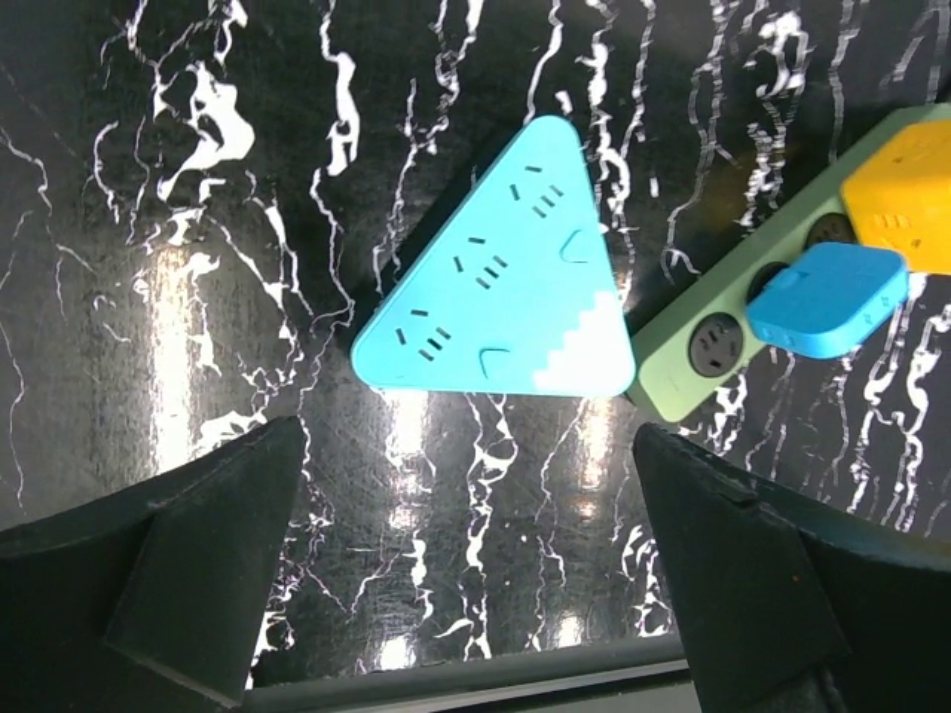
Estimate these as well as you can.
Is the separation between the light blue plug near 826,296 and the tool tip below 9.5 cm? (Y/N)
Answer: N
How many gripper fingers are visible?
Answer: Two dark gripper fingers are visible.
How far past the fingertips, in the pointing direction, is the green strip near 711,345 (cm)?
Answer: around 13.0 cm
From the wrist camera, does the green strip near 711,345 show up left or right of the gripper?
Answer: right
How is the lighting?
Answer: It is bright overhead light that leaves glare on the glossy surface and washes out part of the scene.
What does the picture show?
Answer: A triangular light blue socket block lies on a black, white-veined surface beside a green power strip with blue and yellow-orange items on it, with two dark gripper fingers in the foreground.
